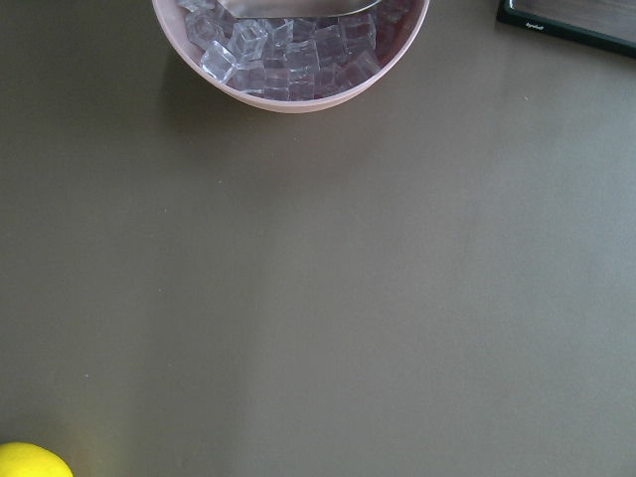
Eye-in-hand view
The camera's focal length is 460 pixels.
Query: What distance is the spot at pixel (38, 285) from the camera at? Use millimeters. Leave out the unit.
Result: 395
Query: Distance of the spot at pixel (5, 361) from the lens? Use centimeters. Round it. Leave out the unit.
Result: 39
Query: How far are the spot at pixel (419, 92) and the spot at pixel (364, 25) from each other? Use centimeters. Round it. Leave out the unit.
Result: 9
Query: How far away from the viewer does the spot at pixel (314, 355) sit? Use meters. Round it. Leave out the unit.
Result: 0.40
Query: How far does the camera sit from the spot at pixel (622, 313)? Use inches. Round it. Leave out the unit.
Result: 16
